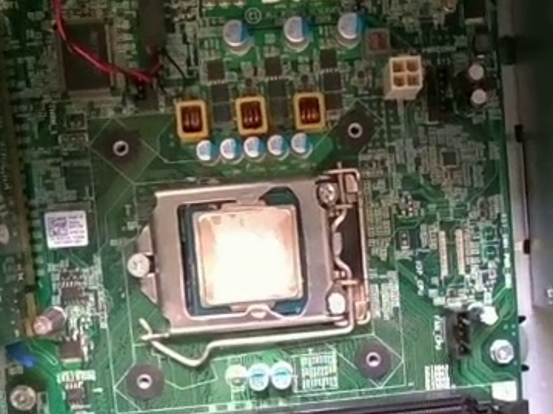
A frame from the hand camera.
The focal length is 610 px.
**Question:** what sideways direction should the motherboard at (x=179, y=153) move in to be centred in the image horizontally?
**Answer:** Right

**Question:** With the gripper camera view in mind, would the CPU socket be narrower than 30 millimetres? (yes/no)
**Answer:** No

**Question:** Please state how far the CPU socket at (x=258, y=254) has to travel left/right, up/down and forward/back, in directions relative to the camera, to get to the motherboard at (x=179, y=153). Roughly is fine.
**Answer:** 25 millimetres left, 32 millimetres up, 0 millimetres forward

